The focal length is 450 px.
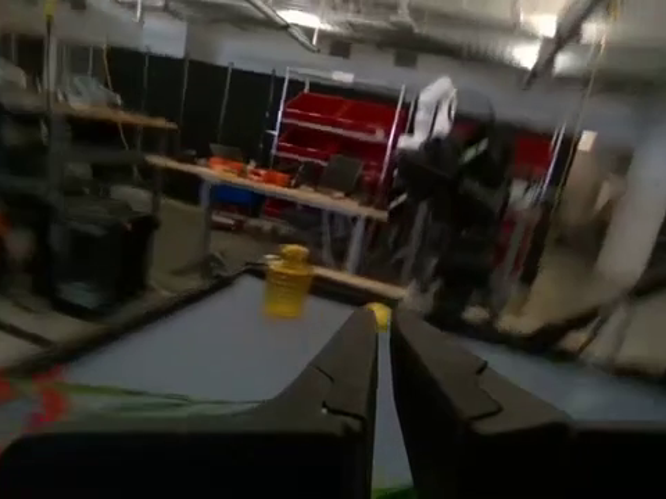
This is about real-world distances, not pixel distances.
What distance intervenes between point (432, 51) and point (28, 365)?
4.398 m

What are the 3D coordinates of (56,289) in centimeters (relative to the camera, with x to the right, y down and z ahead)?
(-143.1, 20.5, 234.7)

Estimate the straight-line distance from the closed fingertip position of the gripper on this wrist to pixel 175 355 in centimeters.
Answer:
44.9

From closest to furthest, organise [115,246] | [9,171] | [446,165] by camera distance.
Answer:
[446,165] < [115,246] < [9,171]

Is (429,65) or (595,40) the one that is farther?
(429,65)

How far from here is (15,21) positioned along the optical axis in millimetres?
3531

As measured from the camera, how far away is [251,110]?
14.430ft

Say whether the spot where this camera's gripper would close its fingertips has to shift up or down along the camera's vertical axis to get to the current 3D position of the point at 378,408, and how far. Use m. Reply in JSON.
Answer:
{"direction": "down", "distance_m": 0.148}

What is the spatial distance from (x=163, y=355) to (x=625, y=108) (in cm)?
423.2

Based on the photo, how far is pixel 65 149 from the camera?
10.844ft

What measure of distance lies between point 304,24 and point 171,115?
1.555 meters

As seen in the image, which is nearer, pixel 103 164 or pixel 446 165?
pixel 446 165

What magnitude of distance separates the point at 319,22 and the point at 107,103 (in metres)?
2.074

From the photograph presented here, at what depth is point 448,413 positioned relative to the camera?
6.5 cm

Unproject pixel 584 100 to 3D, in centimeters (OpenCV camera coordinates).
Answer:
(212.1, -125.5, 370.5)

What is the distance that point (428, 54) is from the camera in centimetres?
417.9

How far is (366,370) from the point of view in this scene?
0.073 m

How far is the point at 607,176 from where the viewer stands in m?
3.669

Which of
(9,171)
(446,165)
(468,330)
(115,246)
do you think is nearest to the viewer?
(446,165)

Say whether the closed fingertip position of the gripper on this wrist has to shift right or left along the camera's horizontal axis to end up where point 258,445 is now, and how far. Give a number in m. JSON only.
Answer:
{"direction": "left", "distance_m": 0.019}

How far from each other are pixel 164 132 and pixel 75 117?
31.10 inches

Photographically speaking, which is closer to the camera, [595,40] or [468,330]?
[468,330]

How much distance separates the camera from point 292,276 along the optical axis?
0.661 meters

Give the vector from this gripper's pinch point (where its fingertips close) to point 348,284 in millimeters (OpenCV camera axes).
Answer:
(17, 46, 733)

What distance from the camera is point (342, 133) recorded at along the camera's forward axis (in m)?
4.287

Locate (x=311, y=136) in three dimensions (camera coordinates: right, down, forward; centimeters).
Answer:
(-20.4, -108.7, 434.5)

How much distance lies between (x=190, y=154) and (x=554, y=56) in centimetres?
317.0
